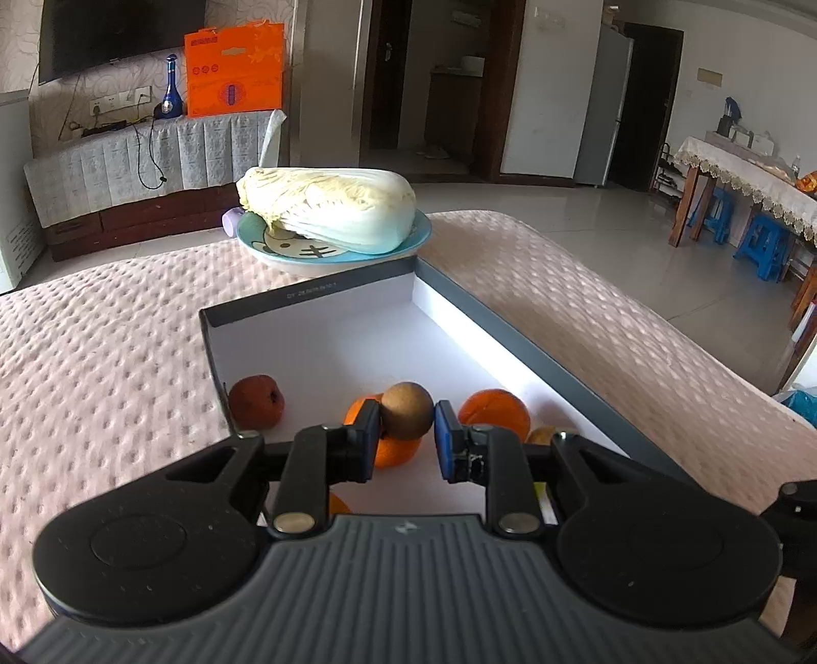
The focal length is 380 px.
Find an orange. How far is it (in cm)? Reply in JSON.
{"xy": [493, 411], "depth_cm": 19.3}
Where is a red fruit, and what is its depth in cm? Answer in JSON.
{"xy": [255, 401], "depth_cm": 19.0}
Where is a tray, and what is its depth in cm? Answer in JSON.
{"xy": [510, 336], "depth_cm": 23.9}
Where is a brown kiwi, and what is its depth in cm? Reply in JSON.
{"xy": [407, 410], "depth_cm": 14.3}
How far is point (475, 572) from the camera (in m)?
0.049
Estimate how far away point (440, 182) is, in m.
2.519
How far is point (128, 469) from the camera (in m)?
0.163
